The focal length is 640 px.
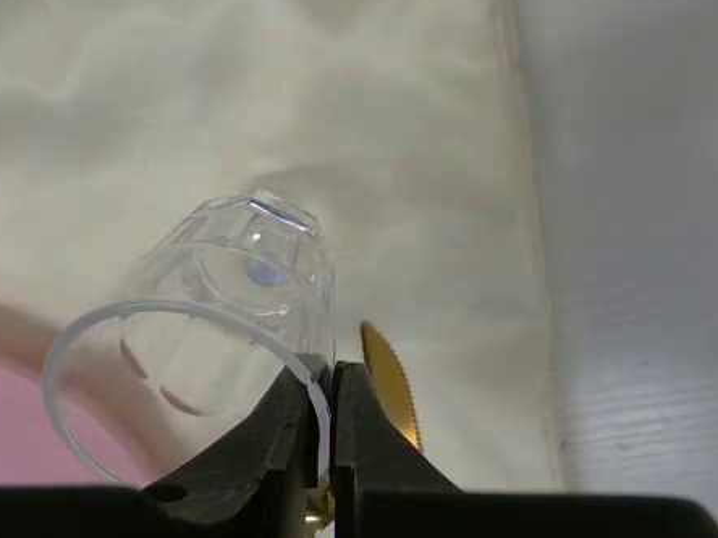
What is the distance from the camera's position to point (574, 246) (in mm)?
206

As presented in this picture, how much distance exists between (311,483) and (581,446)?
0.486 feet

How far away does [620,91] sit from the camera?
19.3 cm

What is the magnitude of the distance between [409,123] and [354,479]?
142mm

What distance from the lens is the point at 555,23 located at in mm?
191

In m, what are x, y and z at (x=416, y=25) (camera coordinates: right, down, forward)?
(0.017, -0.073, 0.194)

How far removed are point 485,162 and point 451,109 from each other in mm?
20

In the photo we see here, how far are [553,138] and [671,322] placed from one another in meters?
0.073

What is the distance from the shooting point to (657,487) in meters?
0.224

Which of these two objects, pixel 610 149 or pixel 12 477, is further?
pixel 12 477

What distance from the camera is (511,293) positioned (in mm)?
210

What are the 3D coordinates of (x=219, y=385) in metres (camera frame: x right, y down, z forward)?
(-0.050, 0.041, 0.224)

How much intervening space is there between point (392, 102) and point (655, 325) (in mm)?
113

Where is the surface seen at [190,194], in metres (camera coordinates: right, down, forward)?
(-0.057, -0.025, 0.215)

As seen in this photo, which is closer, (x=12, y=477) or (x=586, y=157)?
(x=586, y=157)

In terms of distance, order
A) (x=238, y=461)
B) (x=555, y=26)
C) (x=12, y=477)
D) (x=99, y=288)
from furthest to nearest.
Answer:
(x=12, y=477) → (x=99, y=288) → (x=555, y=26) → (x=238, y=461)

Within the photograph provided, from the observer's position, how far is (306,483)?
103 mm

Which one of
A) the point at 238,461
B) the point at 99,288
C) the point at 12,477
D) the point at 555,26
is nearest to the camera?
the point at 238,461

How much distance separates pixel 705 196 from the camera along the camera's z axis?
0.649ft

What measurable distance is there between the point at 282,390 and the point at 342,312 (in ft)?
0.324

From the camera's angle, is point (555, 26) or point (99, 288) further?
point (99, 288)

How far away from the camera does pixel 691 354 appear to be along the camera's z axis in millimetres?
210

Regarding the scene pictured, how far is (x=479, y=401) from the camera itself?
219mm
